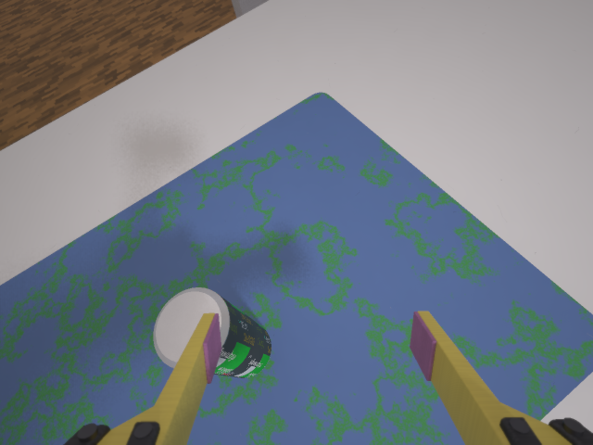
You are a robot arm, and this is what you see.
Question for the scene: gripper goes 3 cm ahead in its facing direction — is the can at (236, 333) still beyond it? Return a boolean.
True
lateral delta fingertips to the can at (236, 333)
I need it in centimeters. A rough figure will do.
Left: 5 cm.
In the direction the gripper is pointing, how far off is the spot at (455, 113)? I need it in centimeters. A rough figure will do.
33 cm.
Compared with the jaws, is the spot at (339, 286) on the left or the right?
Right.
